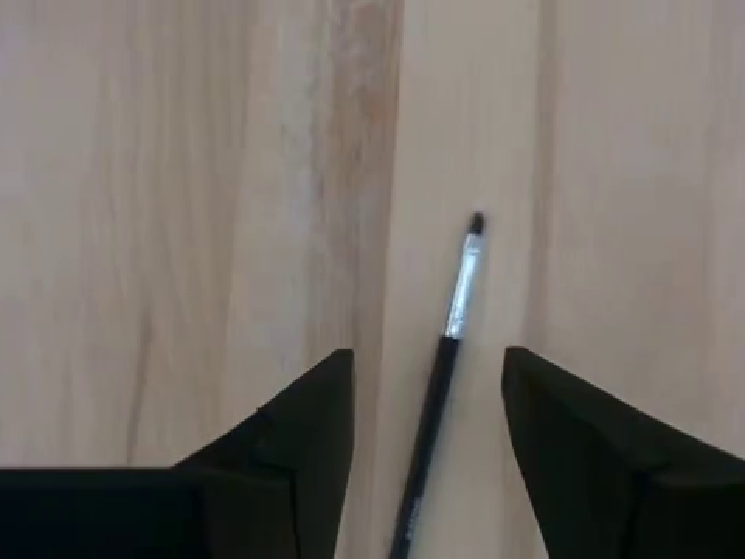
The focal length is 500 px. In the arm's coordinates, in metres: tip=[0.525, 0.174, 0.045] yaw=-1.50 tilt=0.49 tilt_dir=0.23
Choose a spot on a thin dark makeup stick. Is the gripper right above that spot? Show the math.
Thin dark makeup stick: pixel (440, 382)
Spot straight below the gripper: (424, 362)
Gap right in the picture ≈ 0.005 m
Gap up in the picture ≈ -0.005 m
Picture right, in the arm's axes = (cos(yaw), sin(yaw)) = (cos(-1.50), sin(-1.50)) = (0.071, -0.997)
Picture up, in the arm's axes = (-sin(yaw), cos(yaw)) = (0.997, 0.071)
Move = gap right · picture right + gap up · picture up = 0.005 · (0.071, -0.997) + (-0.005) · (0.997, 0.071) = (-0.005, -0.005) m
New position = tip + move = (0.525, 0.174) + (-0.005, -0.005) = (0.520, 0.169) m
Distance to move = √((-0.005)² + (-0.005)²) = 0.007 m
Lined up (within 0.02 m)? 0.007 < 0.02, so yes
